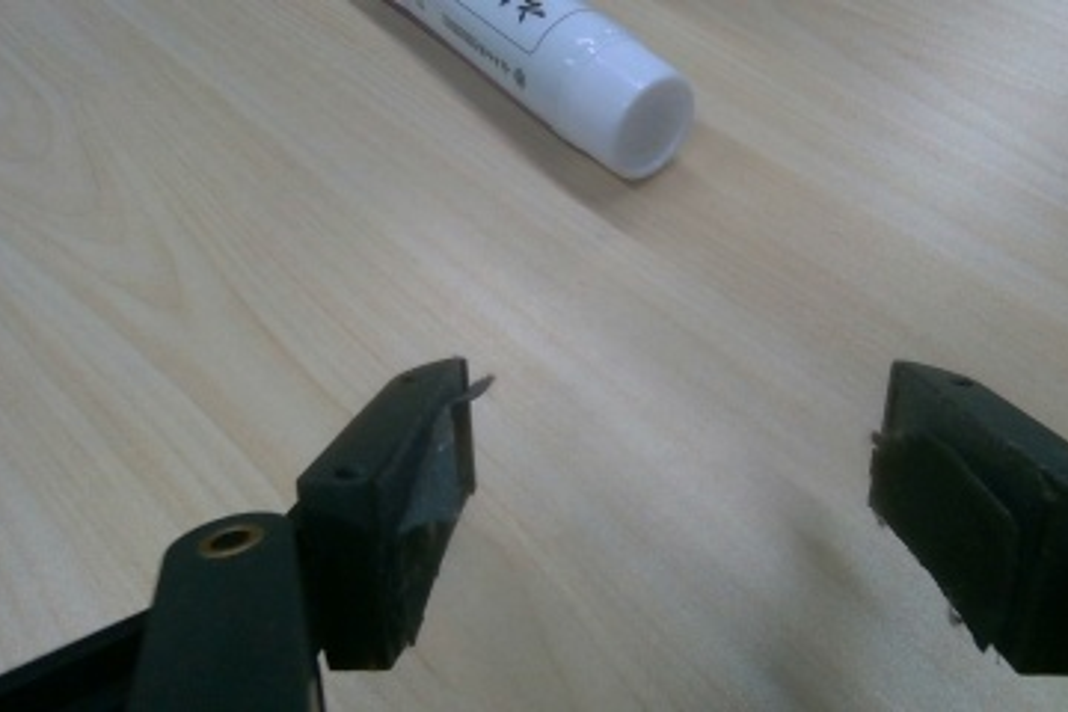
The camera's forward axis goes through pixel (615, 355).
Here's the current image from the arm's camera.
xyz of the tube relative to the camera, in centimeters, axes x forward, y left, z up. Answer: (15.4, 1.3, 7.1)
